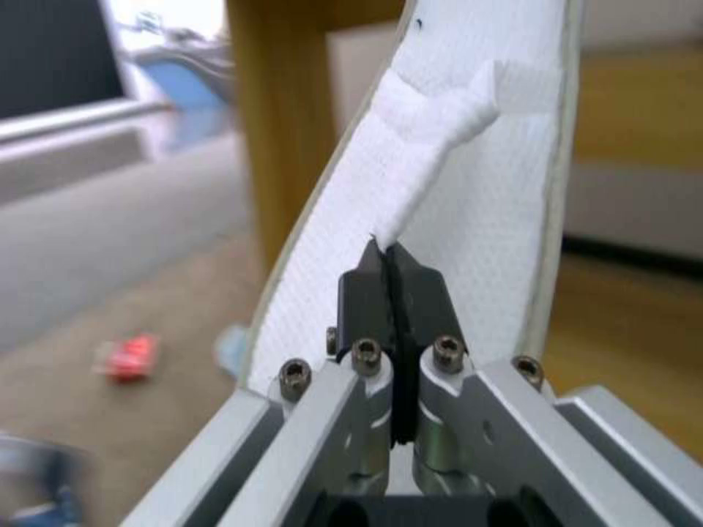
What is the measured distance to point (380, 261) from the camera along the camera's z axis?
0.130m

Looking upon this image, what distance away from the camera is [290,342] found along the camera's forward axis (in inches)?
6.15
